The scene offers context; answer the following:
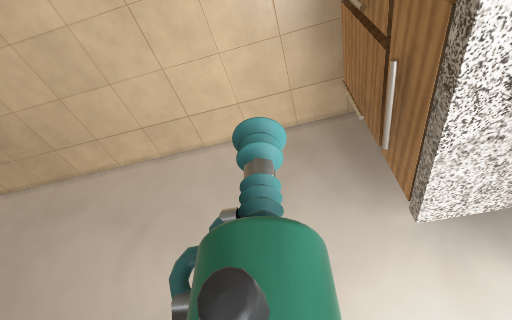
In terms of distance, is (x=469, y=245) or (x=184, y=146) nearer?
(x=469, y=245)

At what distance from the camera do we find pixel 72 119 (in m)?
1.64

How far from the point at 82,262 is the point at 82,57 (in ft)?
3.51

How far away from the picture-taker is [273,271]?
2.40 inches

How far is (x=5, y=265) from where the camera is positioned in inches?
61.94

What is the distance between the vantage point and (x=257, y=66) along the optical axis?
145.6 centimetres

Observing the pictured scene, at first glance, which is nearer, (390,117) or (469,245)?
(390,117)

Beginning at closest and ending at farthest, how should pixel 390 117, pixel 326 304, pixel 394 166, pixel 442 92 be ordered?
pixel 326 304 < pixel 442 92 < pixel 390 117 < pixel 394 166

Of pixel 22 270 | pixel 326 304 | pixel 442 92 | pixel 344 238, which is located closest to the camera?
pixel 326 304

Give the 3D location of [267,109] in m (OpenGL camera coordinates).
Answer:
(0.070, 0.308, -1.654)

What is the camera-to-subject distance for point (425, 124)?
0.69 meters

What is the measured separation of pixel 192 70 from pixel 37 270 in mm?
1381

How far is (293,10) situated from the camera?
4.164 feet

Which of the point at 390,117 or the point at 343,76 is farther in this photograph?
the point at 343,76

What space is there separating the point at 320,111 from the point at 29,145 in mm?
1894

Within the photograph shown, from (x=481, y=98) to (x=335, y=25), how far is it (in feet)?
3.07

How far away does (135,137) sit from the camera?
5.786ft

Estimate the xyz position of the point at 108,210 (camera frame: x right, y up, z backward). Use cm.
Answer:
(-90.4, -31.0, -166.3)

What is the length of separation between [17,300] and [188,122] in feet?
4.19

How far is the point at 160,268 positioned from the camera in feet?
4.24

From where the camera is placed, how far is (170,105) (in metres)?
1.60

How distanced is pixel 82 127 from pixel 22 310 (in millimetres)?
1010

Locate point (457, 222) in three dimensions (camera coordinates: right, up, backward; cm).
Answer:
(80.3, -24.9, -108.0)
